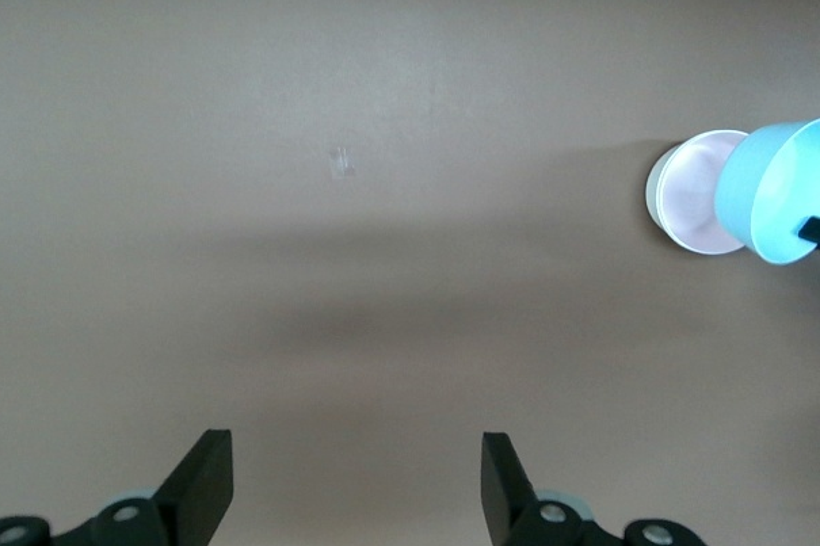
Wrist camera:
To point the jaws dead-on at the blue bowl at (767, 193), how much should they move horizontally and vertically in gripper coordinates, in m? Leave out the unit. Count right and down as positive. +0.316, -0.087
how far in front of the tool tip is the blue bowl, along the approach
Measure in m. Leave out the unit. 0.268
